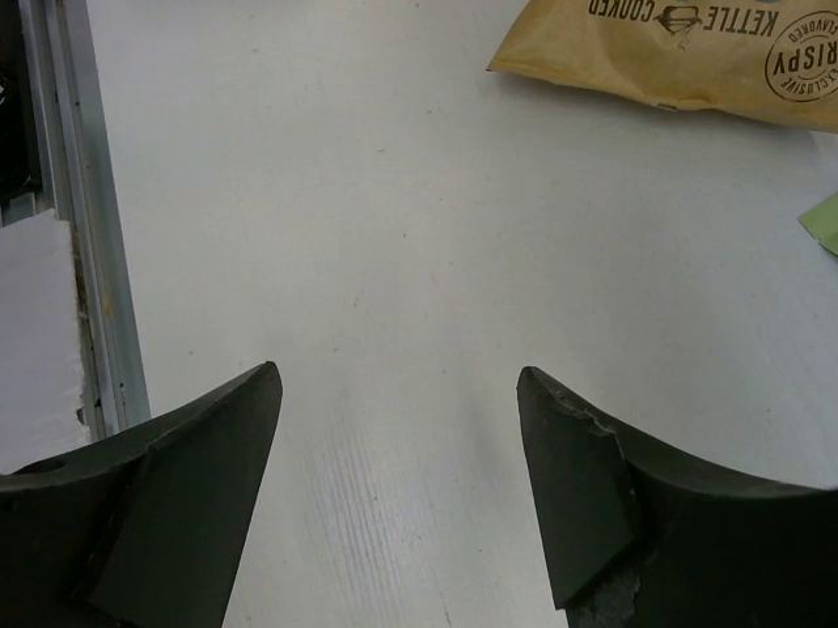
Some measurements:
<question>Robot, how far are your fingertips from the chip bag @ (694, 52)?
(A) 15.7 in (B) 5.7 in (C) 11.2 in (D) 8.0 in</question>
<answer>(C) 11.2 in</answer>
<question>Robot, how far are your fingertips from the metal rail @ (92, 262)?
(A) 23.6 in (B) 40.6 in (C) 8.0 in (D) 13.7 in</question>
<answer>(D) 13.7 in</answer>
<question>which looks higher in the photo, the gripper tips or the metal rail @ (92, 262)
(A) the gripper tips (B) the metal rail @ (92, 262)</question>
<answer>(B) the metal rail @ (92, 262)</answer>
